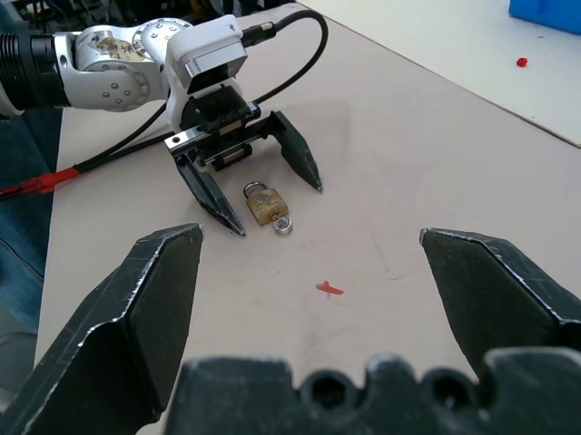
Depth comparison of the point at (363,120) and the padlock at (264,203): the farther is the point at (363,120).
The estimated depth of the point at (325,283) from the camera is 21.8 cm.
From the lens, the point at (205,85) is about 24.4 cm away.
The point at (82,315) has a depth from the camera of 5.9 cm.
